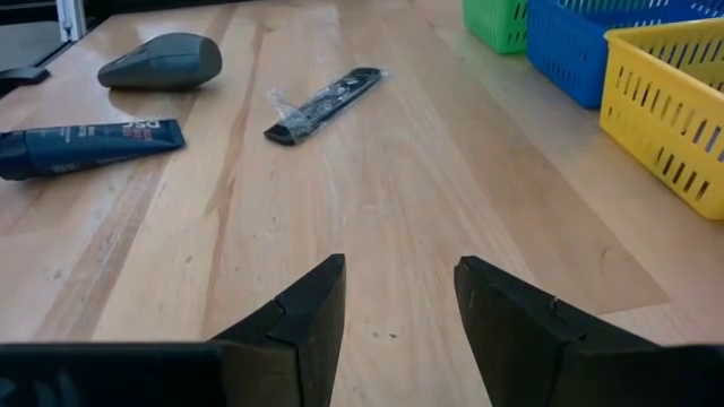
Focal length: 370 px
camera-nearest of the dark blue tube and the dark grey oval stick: the dark blue tube
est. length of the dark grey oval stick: 9.4 centimeters
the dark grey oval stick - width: 4.1 centimeters
